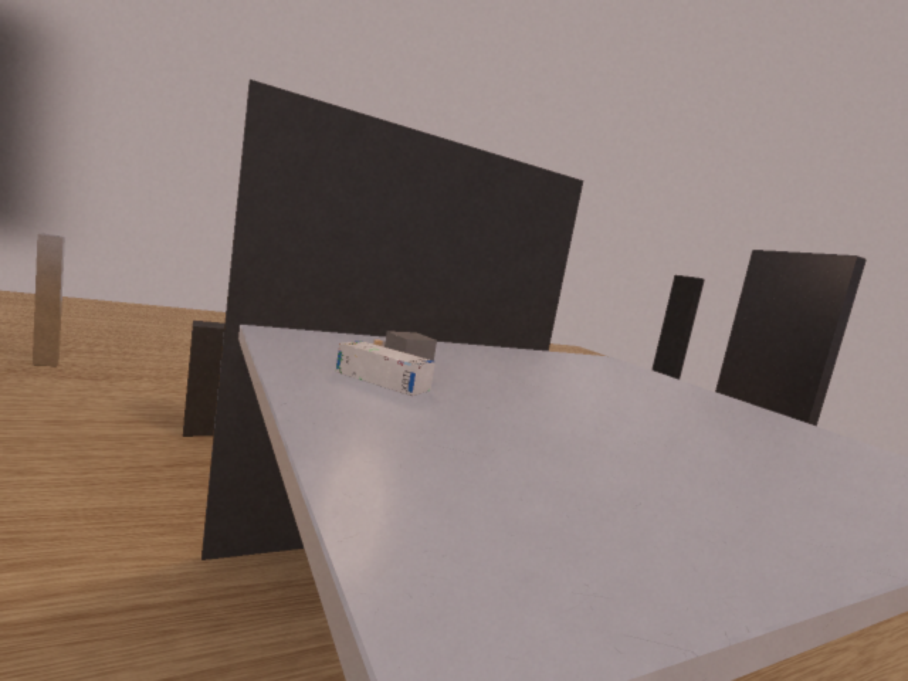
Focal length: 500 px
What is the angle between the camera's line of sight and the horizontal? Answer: 9°.
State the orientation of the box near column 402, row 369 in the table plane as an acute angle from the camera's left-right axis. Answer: 27°.
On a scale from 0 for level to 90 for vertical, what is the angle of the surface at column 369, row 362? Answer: 90°.
